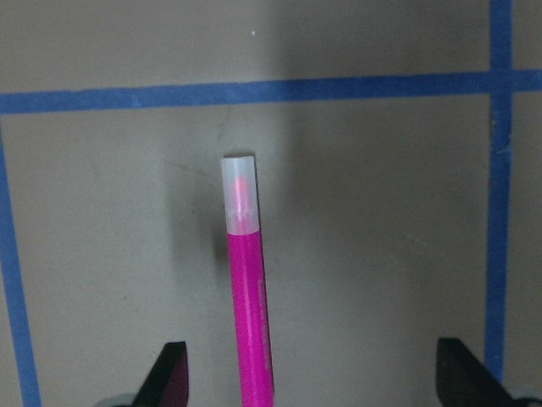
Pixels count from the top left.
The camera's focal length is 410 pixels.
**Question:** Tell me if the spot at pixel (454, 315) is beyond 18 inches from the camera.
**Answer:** no

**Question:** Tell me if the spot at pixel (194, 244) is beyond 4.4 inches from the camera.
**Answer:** yes

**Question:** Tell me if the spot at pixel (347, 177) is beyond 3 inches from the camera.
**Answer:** yes

